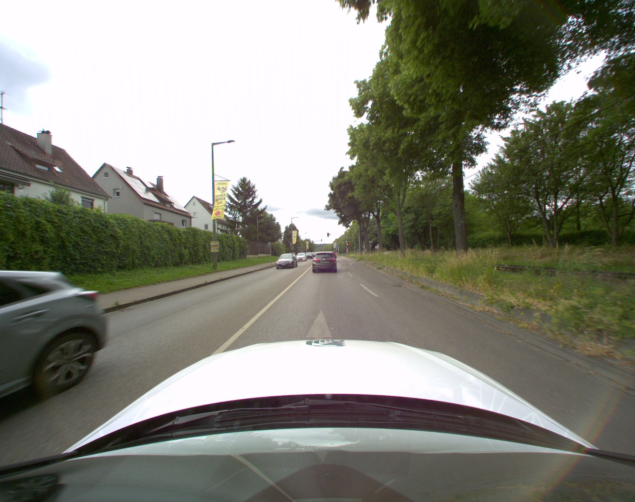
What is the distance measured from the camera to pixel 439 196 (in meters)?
38.6

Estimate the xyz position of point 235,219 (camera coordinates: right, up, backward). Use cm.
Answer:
(-1581, 544, -4325)

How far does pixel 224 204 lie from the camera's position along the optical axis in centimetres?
1984

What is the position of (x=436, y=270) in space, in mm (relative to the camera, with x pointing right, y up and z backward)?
(3958, -702, -8239)

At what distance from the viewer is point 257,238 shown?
42628 mm

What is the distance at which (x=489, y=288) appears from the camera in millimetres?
6535

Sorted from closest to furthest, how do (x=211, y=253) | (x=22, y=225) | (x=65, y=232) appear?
(x=22, y=225)
(x=65, y=232)
(x=211, y=253)

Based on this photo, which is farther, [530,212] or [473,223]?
[473,223]

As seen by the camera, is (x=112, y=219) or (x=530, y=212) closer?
(x=112, y=219)

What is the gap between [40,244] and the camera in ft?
30.6

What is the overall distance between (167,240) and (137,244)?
278cm

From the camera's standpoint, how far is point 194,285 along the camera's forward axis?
11988 millimetres

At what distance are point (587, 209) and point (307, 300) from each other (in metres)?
26.2

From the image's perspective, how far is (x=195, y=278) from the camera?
15.3 m

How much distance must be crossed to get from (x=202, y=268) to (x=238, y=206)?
26.0 meters

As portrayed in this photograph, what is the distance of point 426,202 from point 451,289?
1306 inches

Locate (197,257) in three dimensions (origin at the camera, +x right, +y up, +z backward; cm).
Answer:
(-1066, -71, -2027)

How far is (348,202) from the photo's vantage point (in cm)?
2515

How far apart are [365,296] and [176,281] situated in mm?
11696

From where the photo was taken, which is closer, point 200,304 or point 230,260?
point 200,304

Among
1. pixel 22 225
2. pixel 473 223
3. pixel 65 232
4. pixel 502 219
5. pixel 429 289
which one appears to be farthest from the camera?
pixel 473 223

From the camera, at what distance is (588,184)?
15.8 m

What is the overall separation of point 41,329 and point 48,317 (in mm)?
133
